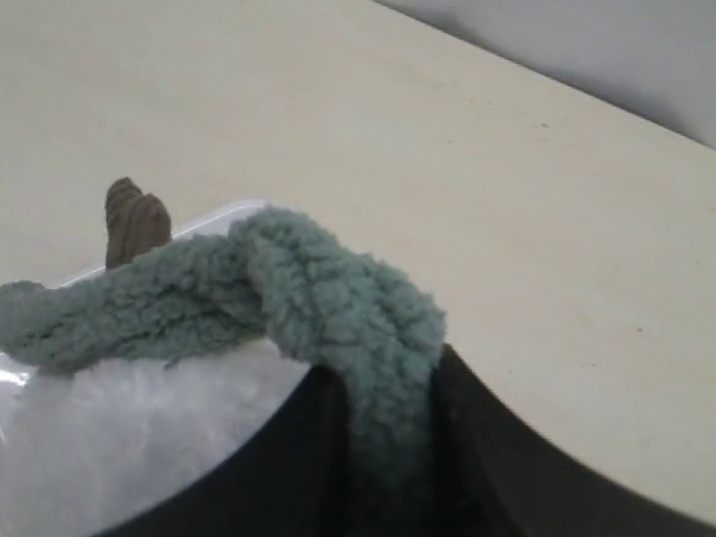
| depth reading for the surface at (705, 47) | 390 mm |
| sensor-to-surface at (216, 147) distance | 366 mm |
| deeper object, the surface at (12, 146) vs the surface at (331, 58) | The surface at (331, 58) |
